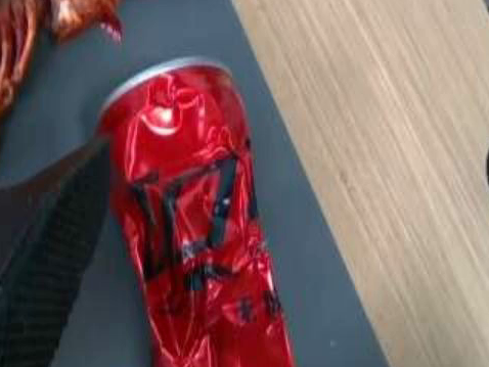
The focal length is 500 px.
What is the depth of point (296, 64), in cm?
27.8
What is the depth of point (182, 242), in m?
0.166
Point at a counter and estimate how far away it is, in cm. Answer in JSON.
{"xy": [380, 104], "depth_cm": 30.6}
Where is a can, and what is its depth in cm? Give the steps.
Location: (211, 278)
Endpoints: (140, 286), (270, 266)
Apparent size = sqrt((270 - 140)^2 + (286 - 266)^2) = 132 px
Physical size: about 4.5 cm
Depth = focal length * physical size / apparent size = 500 * 4.5 / 132 = 17.0 cm
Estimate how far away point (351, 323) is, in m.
0.246
